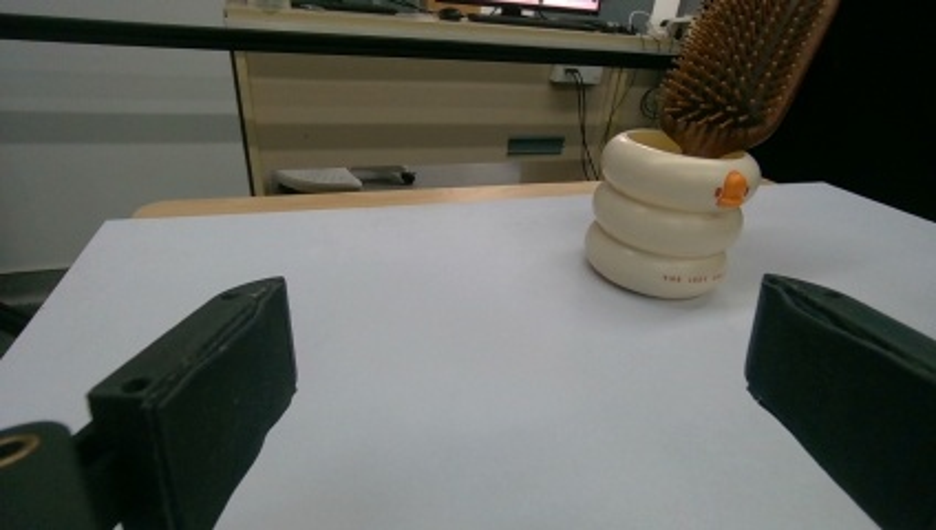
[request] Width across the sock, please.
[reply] I don't see the sock anywhere in the frame.
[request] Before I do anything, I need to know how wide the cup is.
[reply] Approx. 9.6cm.
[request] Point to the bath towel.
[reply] I can't find the bath towel in this picture.
